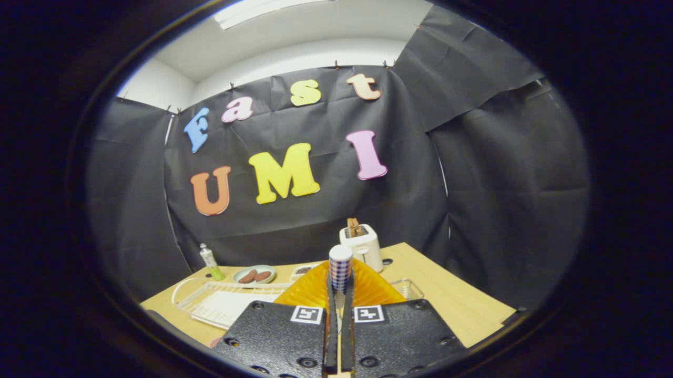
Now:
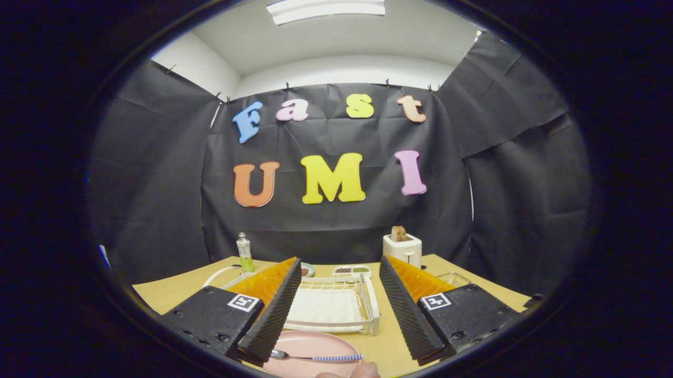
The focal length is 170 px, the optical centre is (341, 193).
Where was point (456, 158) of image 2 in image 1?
[419, 132]
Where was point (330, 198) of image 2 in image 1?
[283, 195]
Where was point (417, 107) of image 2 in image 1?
[370, 84]
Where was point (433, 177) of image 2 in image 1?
[394, 156]
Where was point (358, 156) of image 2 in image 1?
[306, 146]
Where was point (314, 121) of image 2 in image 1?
[259, 116]
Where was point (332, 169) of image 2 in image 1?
[280, 164]
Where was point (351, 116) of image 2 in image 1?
[296, 105]
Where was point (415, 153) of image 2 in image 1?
[370, 133]
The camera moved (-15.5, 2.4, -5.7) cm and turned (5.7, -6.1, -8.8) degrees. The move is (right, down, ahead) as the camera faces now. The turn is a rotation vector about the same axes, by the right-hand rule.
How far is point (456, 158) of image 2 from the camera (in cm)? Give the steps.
In image 1: (419, 132)
Lens distortion: too large to triangulate
Depth ≈ 93.6 cm
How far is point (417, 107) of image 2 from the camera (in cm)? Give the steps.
In image 1: (370, 84)
Lens distortion: too large to triangulate
Depth ≈ 104.7 cm
